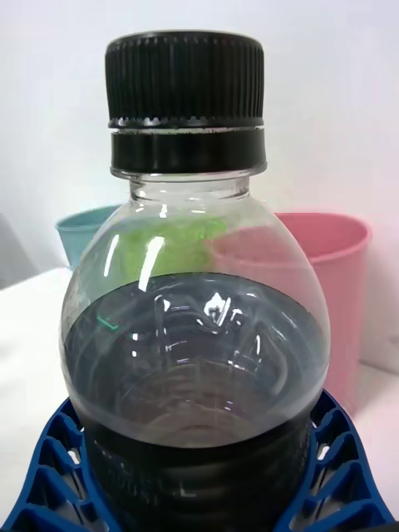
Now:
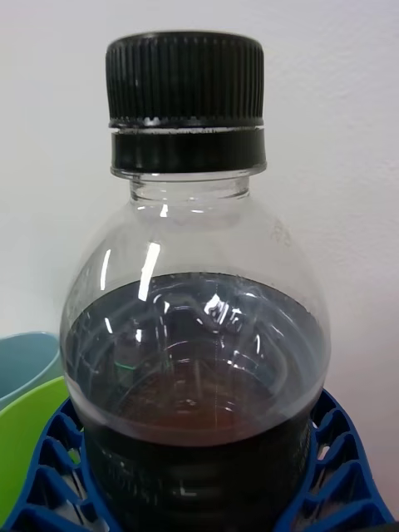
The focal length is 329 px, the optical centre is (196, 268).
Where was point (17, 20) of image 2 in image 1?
out of view
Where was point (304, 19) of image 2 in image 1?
out of view
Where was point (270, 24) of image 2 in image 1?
out of view
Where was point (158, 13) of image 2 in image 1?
out of view
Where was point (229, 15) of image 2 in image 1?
out of view
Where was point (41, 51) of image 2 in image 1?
out of view
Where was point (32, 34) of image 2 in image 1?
out of view
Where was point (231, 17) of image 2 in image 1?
out of view
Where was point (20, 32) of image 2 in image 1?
out of view
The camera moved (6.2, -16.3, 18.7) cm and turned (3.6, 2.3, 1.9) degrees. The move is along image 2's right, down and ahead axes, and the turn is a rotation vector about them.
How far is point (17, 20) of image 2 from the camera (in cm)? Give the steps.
In image 1: out of view, so can't triangulate
Depth ≈ 33.5 cm
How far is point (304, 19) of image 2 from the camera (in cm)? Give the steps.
In image 1: out of view, so can't triangulate
Depth ≈ 26.0 cm
